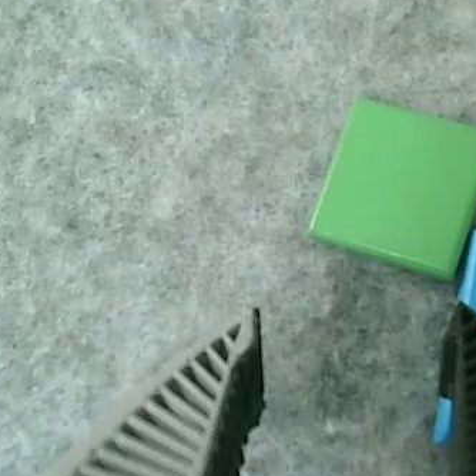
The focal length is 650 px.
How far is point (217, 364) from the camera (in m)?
0.108
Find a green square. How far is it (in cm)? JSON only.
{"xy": [409, 170], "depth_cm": 13.6}
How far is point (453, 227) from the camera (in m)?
0.133
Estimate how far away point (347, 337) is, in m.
0.139
